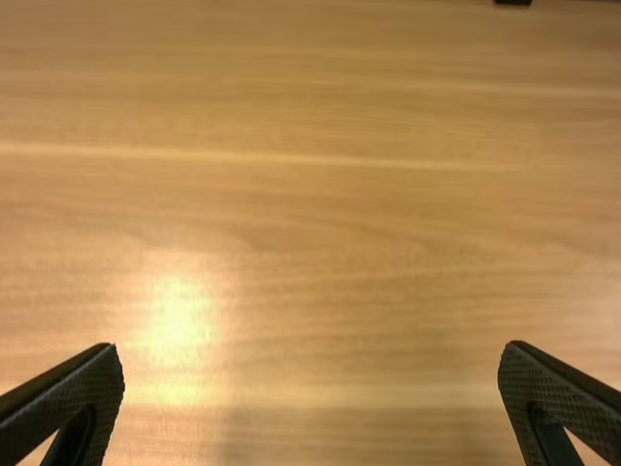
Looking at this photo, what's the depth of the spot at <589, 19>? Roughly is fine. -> 48 centimetres
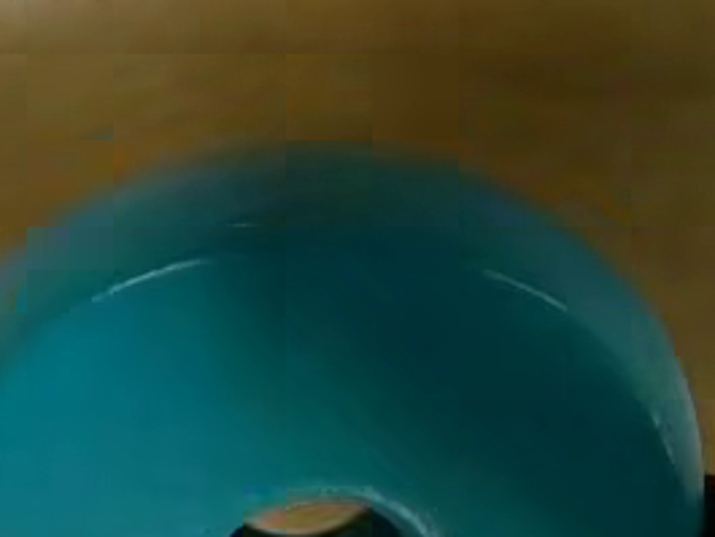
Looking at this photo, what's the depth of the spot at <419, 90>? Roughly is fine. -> 10 centimetres
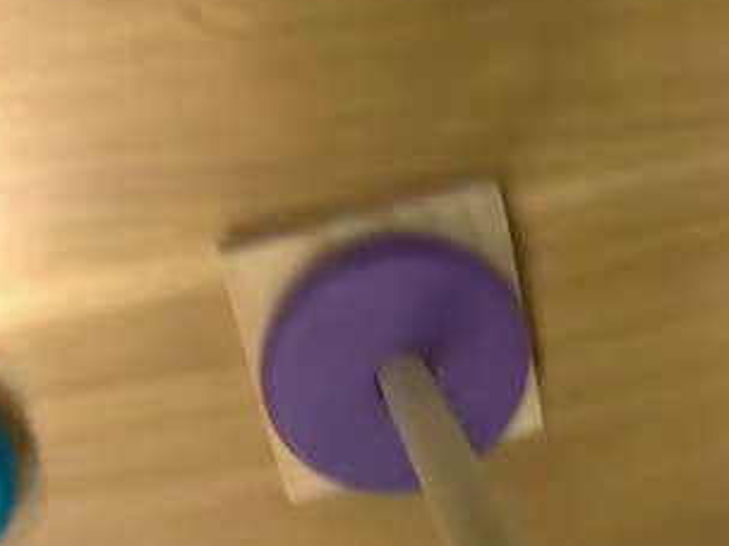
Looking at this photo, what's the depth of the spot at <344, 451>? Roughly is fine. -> 28 centimetres
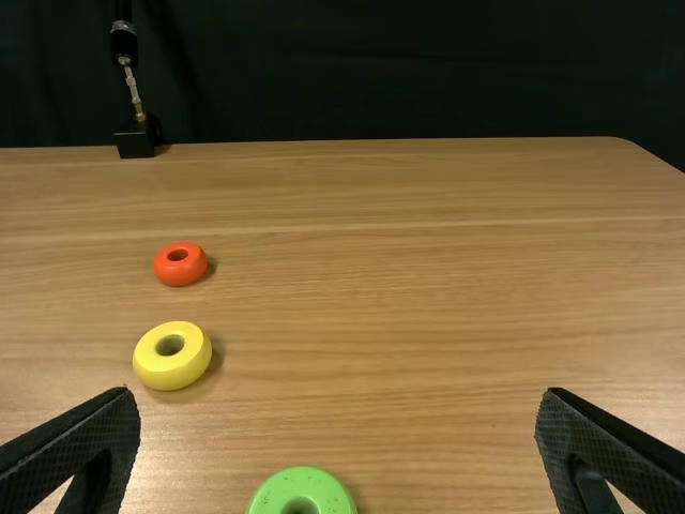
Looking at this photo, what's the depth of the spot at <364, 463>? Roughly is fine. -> 23 centimetres
